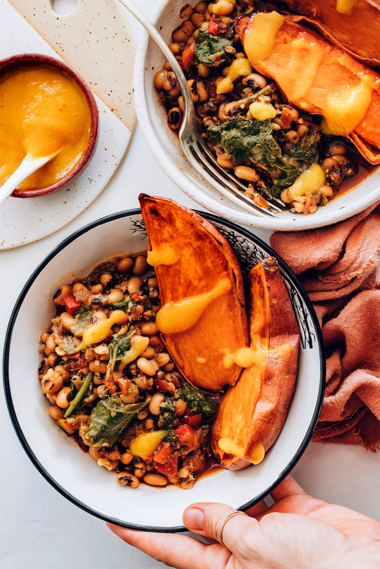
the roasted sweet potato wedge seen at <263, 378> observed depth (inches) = 13
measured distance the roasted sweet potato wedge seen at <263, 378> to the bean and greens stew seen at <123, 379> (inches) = 3
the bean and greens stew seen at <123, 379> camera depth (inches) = 13
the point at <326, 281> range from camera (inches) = 14
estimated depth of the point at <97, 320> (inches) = 14
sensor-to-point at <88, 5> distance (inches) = 15
